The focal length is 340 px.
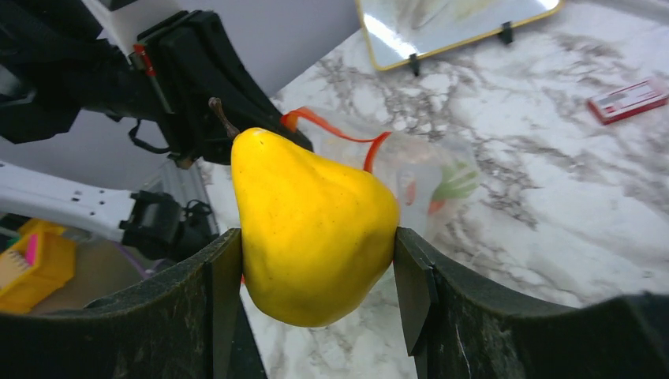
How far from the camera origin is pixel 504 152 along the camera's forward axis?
45.7cm

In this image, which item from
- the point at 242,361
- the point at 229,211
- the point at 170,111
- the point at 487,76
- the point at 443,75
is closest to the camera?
the point at 170,111

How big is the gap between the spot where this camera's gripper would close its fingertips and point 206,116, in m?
0.150

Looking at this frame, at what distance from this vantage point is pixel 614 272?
343mm

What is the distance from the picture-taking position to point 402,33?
57.5cm

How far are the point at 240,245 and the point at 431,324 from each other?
0.249ft

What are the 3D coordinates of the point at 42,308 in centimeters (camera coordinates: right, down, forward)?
(-62.1, 24.6, 71.4)

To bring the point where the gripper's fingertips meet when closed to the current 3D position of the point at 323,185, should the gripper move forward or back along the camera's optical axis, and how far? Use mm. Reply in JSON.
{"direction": "back", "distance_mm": 22}

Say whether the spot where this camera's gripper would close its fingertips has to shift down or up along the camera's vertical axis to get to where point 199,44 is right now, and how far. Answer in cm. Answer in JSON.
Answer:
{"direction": "up", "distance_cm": 11.5}

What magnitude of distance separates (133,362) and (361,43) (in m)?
0.733

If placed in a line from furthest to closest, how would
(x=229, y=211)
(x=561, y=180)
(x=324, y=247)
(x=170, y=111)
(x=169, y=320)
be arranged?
(x=229, y=211) → (x=561, y=180) → (x=170, y=111) → (x=324, y=247) → (x=169, y=320)

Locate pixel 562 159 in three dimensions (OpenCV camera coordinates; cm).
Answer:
(28.0, -4.1, 42.1)

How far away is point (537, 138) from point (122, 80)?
0.465 m

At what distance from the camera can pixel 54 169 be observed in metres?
0.677

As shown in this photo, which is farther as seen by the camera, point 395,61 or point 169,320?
point 395,61

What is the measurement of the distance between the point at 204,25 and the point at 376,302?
13.80 inches

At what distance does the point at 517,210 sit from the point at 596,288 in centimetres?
11.2

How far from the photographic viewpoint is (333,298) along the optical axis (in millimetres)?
127

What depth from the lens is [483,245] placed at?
41.0 cm

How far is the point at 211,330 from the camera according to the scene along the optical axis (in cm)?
9.9

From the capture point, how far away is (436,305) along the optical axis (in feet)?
0.285

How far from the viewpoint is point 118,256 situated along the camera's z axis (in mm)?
693

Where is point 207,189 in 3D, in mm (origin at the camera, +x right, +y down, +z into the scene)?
(-260, -4, 684)

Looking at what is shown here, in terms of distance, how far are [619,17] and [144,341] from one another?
2.204 ft

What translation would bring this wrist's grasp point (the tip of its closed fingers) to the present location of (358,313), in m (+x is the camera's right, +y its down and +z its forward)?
(0.034, 0.136, 0.283)

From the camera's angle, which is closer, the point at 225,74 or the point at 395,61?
the point at 225,74

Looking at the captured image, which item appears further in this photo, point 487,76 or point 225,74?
point 487,76
